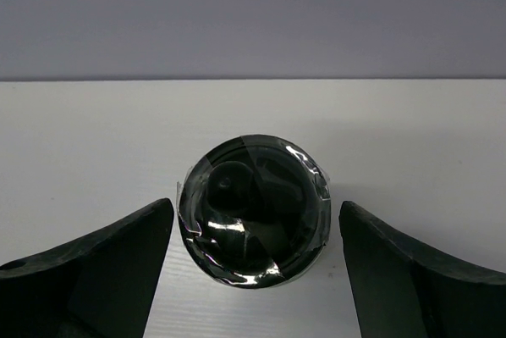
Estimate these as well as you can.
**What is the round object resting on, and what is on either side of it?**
On a pale surface, between your gripper fingers

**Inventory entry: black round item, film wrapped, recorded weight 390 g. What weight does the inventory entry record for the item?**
The recorded weight is 390 g.

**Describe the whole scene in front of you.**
A round, glossy black object that looks wrapped in clear film or tape sits on a pale, plain surface. Your two dark gripper fingers reach in from the lower left and lower right, one on each side of it. A plain grey area runs across the top of the view.

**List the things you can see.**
Shiny black round object, pale surface, two black gripper fingers, grey background

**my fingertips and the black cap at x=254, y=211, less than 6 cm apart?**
Yes

